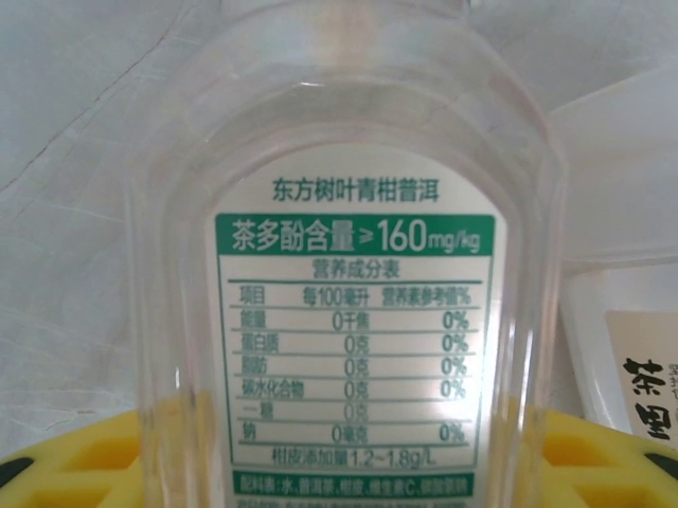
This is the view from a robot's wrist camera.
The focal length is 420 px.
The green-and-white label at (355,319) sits 52 mm from the camera.
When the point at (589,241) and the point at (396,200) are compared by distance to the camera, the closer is the point at (396,200).
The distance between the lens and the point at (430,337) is 52 mm.
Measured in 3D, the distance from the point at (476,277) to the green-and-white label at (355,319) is 16 mm.
